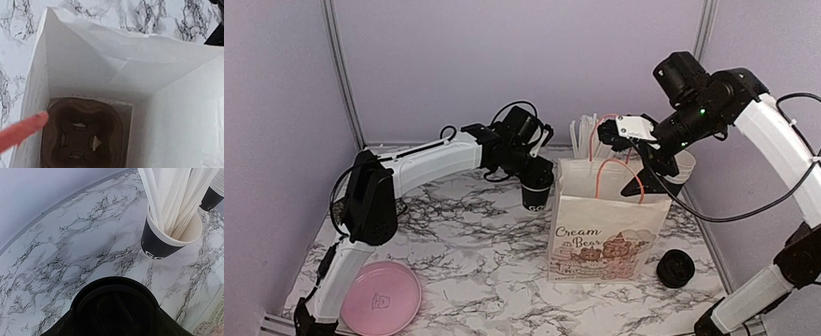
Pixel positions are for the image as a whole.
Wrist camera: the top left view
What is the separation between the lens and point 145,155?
27.5cm

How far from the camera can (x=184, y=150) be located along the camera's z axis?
0.197m

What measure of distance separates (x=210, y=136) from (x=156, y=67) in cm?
6.4

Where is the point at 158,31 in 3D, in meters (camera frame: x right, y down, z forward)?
(0.078, -0.091, 0.446)

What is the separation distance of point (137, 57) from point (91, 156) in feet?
0.759

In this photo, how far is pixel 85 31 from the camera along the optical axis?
0.146 metres

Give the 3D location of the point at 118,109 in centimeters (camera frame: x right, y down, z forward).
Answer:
(0.9, 3.5, 35.1)

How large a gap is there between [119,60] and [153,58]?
0.025 m

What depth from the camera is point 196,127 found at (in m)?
0.183

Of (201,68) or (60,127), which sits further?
(60,127)

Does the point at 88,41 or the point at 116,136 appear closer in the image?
the point at 88,41

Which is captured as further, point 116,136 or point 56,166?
point 116,136

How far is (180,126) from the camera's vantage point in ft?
0.680

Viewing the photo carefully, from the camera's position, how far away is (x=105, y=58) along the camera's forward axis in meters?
0.186

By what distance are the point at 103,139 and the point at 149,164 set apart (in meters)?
0.116

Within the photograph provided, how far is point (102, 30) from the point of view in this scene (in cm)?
14.2

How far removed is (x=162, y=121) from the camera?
0.807 feet

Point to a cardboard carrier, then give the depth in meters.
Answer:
(81,134), 0.378 meters
